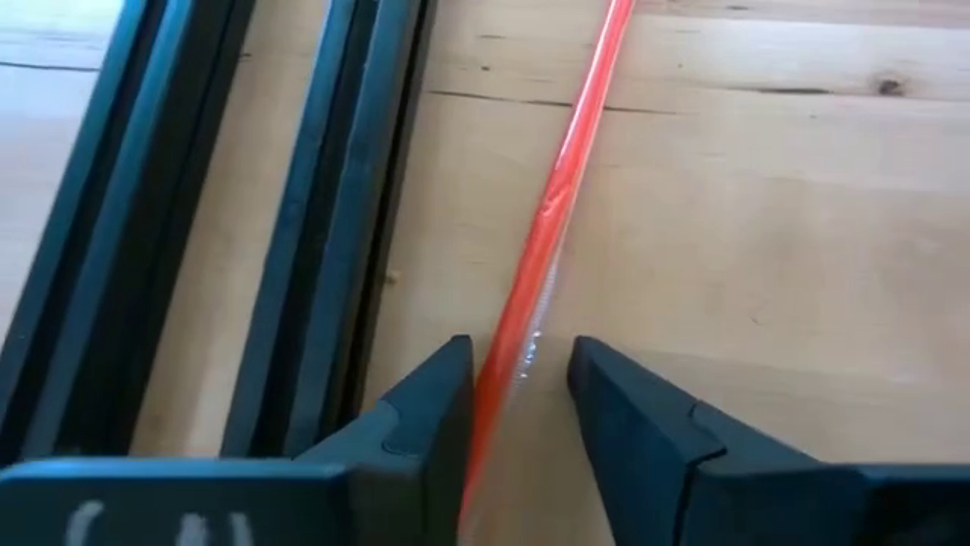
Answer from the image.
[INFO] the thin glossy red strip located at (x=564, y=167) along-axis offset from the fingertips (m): 0.02
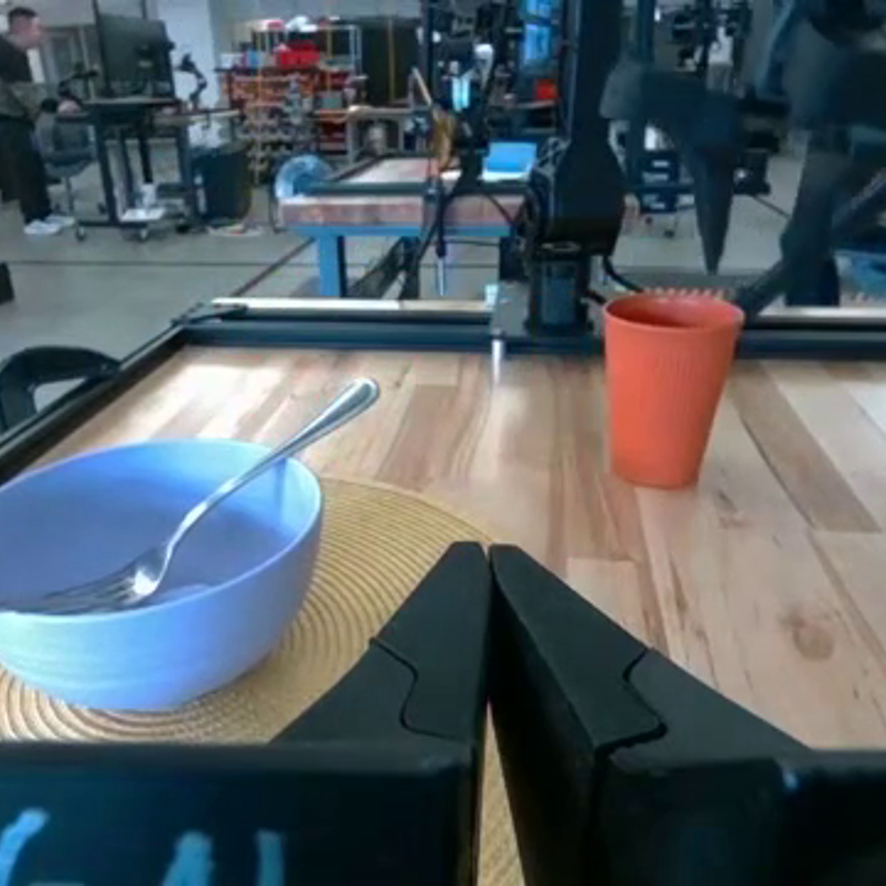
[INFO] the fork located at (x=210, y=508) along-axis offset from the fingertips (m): 0.27
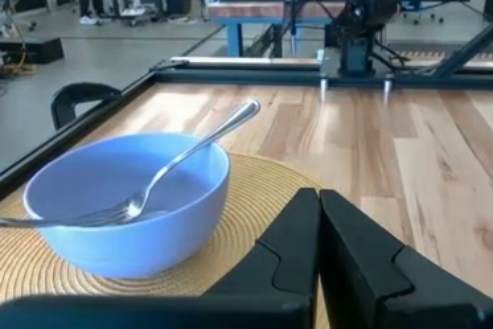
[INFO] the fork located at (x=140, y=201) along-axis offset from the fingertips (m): 0.24
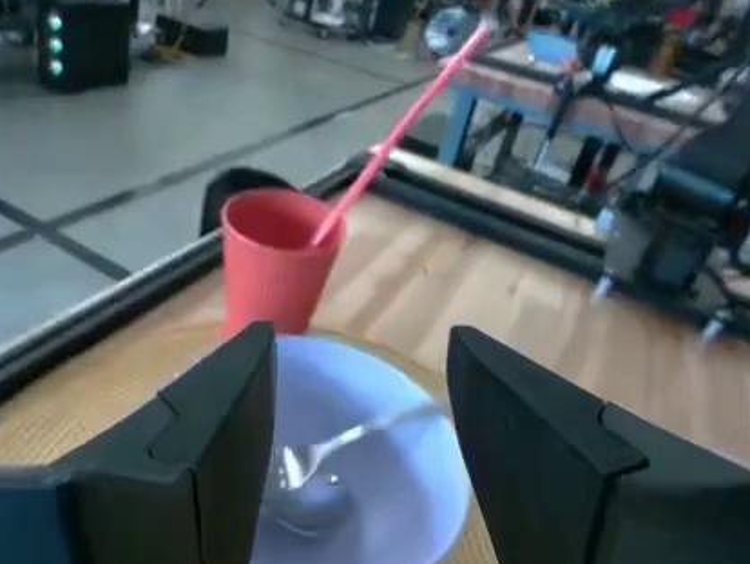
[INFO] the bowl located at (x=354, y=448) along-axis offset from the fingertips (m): 0.19
